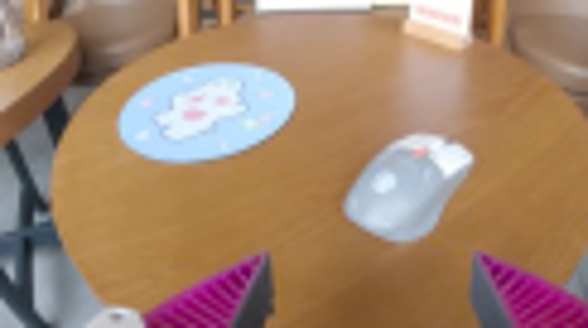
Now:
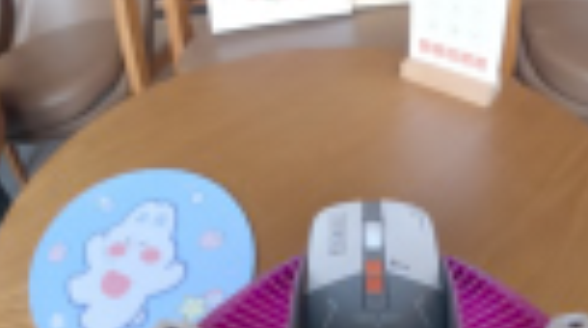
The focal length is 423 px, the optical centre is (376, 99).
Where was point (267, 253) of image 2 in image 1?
[304, 102]
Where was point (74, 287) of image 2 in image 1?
[160, 117]
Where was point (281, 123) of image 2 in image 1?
[317, 47]
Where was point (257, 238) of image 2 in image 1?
[297, 97]
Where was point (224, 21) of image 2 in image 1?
[268, 3]
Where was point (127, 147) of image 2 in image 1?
[204, 54]
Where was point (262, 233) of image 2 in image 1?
[301, 94]
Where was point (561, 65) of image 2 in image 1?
[535, 54]
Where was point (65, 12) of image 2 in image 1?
out of view
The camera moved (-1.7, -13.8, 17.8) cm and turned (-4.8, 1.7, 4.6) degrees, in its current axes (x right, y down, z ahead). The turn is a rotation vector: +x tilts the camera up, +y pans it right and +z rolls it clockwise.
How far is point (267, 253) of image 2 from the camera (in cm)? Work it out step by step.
Match in image 1: (304, 102)
Lens distortion: too large to triangulate
Depth ≈ 28.1 cm
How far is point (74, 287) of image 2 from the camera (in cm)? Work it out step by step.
Match in image 1: (160, 117)
Lens distortion: too large to triangulate
Depth ≈ 23.2 cm
